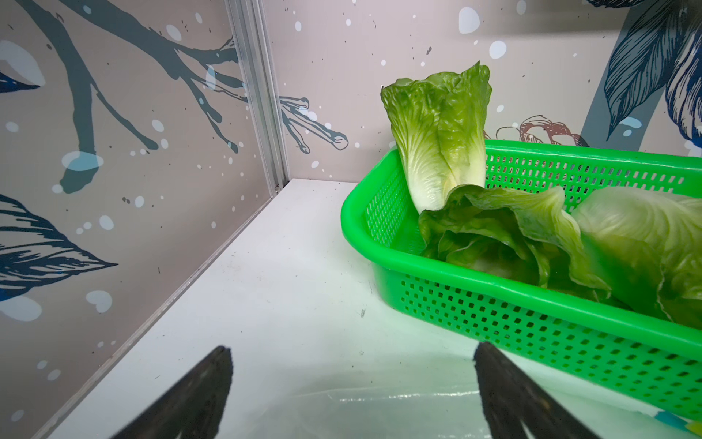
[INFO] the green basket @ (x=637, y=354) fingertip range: 18.6 cm
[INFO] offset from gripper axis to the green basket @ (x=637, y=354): 17.5 cm to the right, 5.0 cm down
